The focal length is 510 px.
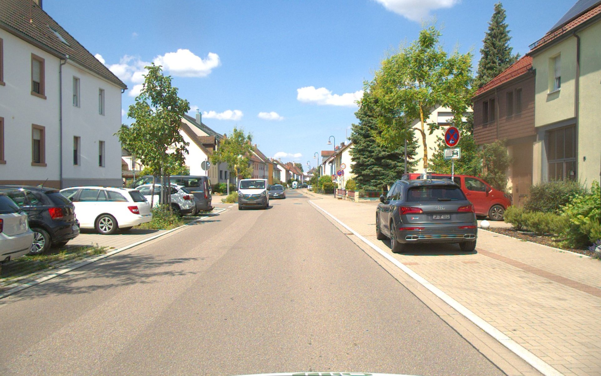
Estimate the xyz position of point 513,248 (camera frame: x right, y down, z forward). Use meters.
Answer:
(4.90, 1.42, 11.89)

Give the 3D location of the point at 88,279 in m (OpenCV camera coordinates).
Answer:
(-3.62, 1.51, 8.45)

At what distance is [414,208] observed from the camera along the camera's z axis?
11095 millimetres

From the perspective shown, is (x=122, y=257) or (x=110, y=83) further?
(x=110, y=83)

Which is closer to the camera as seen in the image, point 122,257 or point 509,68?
point 122,257

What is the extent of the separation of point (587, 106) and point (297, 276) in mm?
14165

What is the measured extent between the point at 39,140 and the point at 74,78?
5.10 meters

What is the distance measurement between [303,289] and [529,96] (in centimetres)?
1859

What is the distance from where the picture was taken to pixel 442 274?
868 cm

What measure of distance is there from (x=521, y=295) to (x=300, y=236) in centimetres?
905

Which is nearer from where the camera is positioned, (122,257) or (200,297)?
(200,297)

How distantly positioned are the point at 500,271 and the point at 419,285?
192 cm

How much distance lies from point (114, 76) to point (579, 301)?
3278cm

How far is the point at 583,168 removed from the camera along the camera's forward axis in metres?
18.0

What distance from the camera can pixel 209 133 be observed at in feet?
251

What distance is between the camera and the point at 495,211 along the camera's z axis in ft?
72.2

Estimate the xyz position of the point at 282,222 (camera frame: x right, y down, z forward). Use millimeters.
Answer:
(-927, 1480, 20738)

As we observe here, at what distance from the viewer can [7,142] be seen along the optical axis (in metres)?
20.9

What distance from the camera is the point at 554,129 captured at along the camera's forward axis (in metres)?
20.6

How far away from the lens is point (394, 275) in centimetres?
878

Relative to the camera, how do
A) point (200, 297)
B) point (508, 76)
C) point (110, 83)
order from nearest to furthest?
point (200, 297) → point (508, 76) → point (110, 83)

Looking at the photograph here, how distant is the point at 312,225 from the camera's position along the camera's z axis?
19609mm

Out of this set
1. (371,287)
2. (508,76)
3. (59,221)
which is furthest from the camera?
(508,76)
